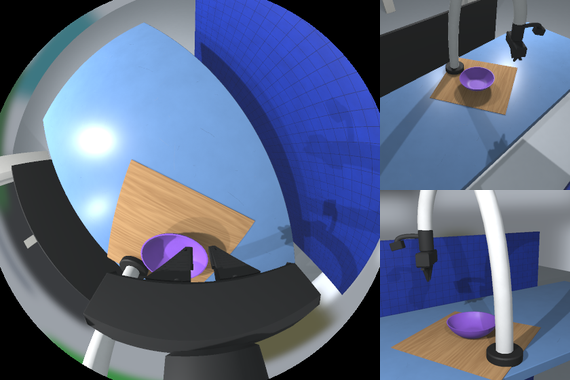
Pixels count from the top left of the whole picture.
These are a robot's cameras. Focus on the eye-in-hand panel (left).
[INFO] farther from lens, the point at <135, 216> or the point at <74, 223>: point at <74, 223>
[INFO] nearer the camera, the bowl at <169, 248> or the point at <145, 86>: point at <145, 86>
[INFO] the point at <153, 129> z-depth (inches): 8.9
[INFO] depth at the point at <77, 120> (inches): 8.4
[INFO] straight-line distance the point at <77, 120> to the bowl at <169, 248> (inches): 16.8
